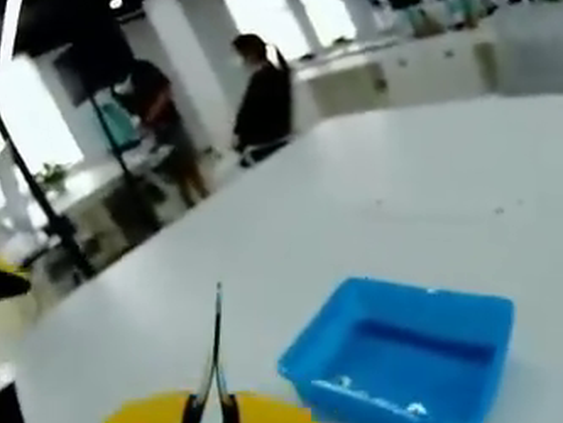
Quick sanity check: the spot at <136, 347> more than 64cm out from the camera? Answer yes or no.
No

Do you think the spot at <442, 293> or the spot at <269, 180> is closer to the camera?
The spot at <442, 293> is nearer.

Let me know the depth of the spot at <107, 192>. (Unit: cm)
Depth: 189.0cm.

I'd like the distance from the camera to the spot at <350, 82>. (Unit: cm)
Roughly 344.1cm.

